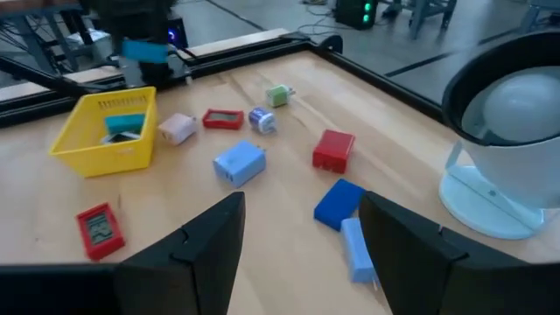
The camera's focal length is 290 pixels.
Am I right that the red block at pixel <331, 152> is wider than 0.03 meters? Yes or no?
Yes.
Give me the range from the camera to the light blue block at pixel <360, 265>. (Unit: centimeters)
25.5
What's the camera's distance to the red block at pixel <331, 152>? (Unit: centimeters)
37.4
